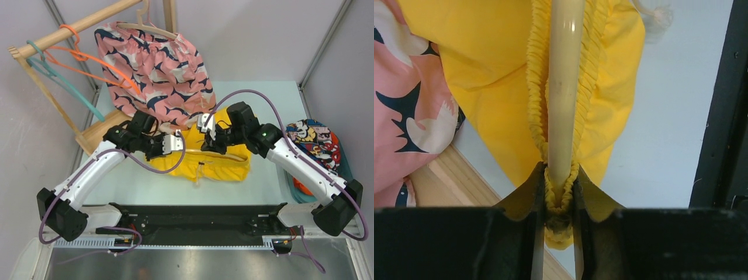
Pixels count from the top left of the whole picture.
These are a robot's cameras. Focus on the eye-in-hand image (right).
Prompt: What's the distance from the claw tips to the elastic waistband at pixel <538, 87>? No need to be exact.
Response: ~5 cm

